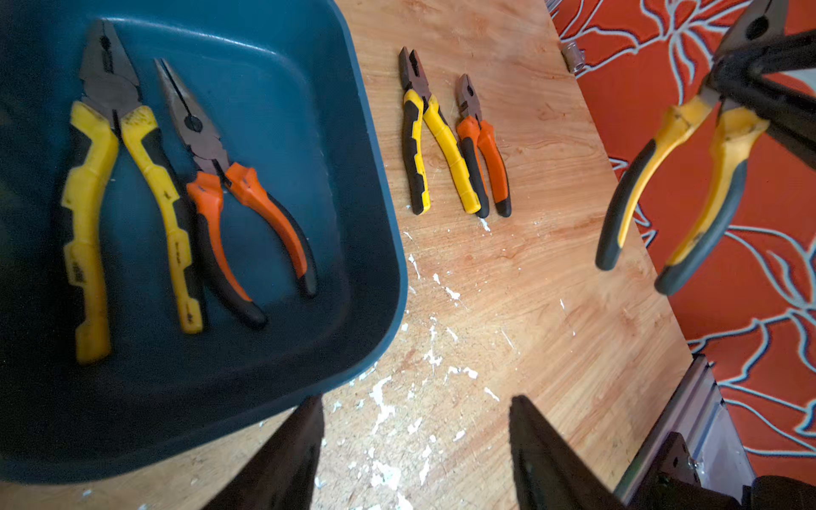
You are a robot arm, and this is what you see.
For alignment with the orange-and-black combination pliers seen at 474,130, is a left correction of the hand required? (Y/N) N.
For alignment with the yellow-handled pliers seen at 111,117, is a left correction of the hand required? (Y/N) Y.
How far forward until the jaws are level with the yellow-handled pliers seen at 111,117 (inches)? 4.2
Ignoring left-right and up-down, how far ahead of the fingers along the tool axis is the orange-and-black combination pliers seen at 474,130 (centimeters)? 27.2
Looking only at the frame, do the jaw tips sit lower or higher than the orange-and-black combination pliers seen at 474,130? Lower.
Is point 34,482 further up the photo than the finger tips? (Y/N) N.
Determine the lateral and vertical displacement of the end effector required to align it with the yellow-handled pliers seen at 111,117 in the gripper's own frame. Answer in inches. left 6.4 and up 3.1
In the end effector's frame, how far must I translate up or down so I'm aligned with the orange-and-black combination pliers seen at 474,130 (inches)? up 2.2
